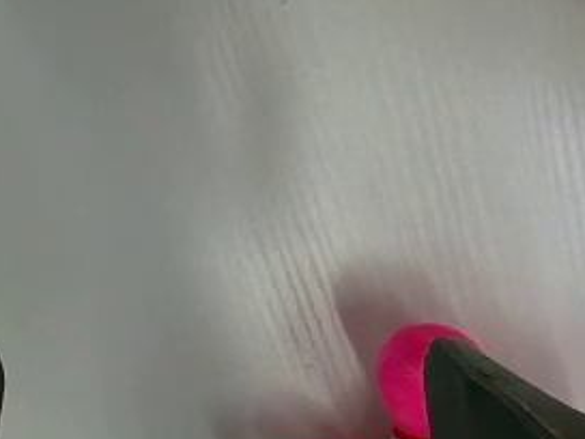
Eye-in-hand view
(1) Is it the case that the surface at column 515, row 300 lies farther from the camera than the surface at column 89, row 9? Write 1 for yes and 0 for no.
Solution: 1
(2) What's the camera's distance to the surface at column 250, row 427? Round it. Answer in a sentence.
Solution: The surface at column 250, row 427 lies at roughly 13 inches from the camera.
(3) How far does the surface at column 420, row 97 lie from the point of view of this shot? Round it. Answer in a sentence.
Solution: From where the picture was taken, the surface at column 420, row 97 is about 12 inches away.
(4) Distance between the surface at column 250, row 427 and the surface at column 515, row 300 please
Round it. Answer in a sentence.
Solution: The direct distance between the surface at column 250, row 427 and the surface at column 515, row 300 works out to 4 inches.
(5) Tell me how far into the scene the surface at column 422, row 7 sits, measured from the camera. Round it. Answer in a sentence.
Solution: From the lens, the surface at column 422, row 7 is about 12 inches away.
(6) Report the depth value at the surface at column 143, row 392. Round it. Answer in a sentence.
Solution: The surface at column 143, row 392 sits 12 inches from the camera.
